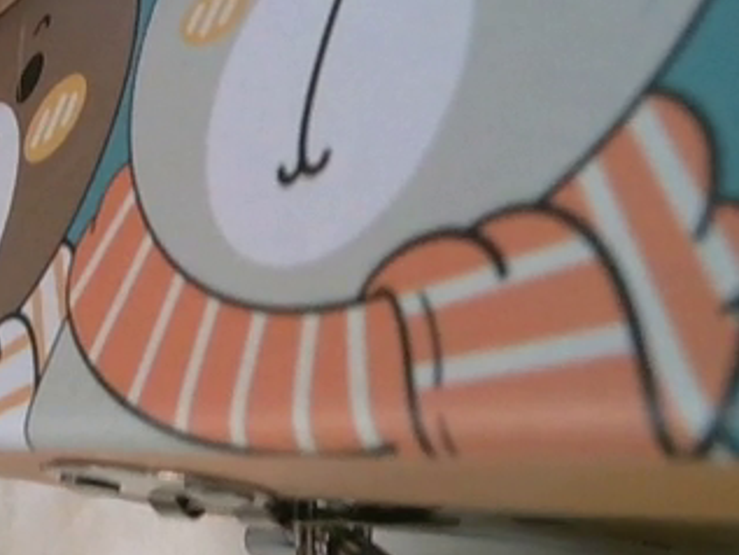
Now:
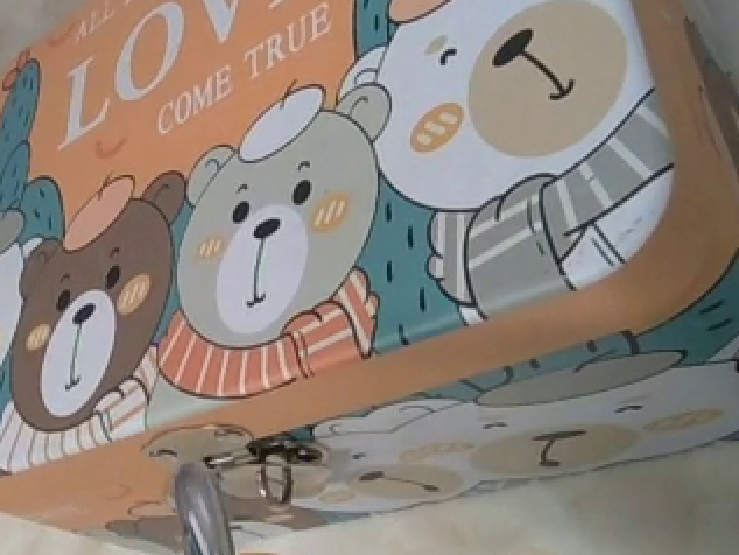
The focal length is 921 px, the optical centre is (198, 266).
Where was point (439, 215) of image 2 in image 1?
out of view
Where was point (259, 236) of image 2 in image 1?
out of view
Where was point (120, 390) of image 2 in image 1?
out of view
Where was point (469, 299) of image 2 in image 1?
out of view
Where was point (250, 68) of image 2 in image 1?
out of view
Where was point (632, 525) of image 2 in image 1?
out of view
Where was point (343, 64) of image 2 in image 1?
out of view
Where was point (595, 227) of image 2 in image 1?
out of view
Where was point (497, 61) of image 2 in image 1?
out of view
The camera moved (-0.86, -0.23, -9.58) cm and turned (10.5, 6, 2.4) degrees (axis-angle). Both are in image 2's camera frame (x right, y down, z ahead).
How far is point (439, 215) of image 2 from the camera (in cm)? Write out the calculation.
Match in image 1: out of view, so can't triangulate
Depth by eye ≈ 12.7 cm
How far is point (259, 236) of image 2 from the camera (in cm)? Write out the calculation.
Match in image 1: out of view, so can't triangulate
Depth by eye ≈ 15.4 cm
